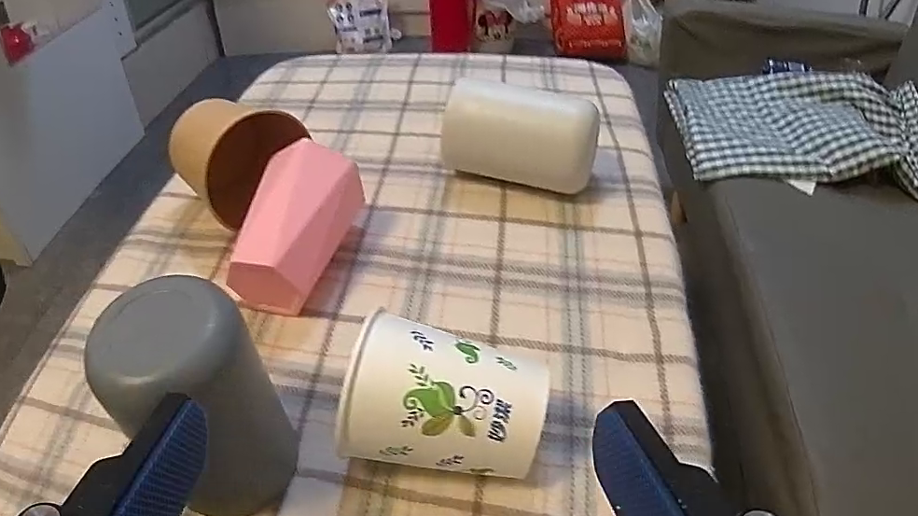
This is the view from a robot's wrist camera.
Which side of the photo is the pink faceted cup at (296, 229) on, left or right?
Options: right | left
left
To crop away whatever lies beyond the cream cup at (518, 135), on the side opposite the brown cup at (235, 162), which edge of the image would you trim, right or left?
Options: right | left
right
If you cropped inward from the right edge of this photo, which would be cut off first, the pink faceted cup at (296, 229) or the cream cup at (518, 135)?
Options: the cream cup | the pink faceted cup
the cream cup
Pushing the checked cloth at (813, 130) rightward: does that bring it nearer the image centre?
Options: no | yes
no
